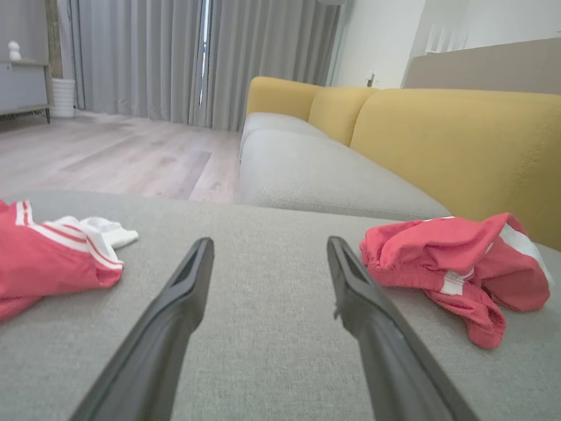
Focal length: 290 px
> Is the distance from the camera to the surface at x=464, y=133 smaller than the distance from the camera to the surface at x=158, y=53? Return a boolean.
true
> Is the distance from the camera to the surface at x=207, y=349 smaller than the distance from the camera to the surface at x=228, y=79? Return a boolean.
true
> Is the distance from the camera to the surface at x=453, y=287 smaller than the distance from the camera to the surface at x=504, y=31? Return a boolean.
true
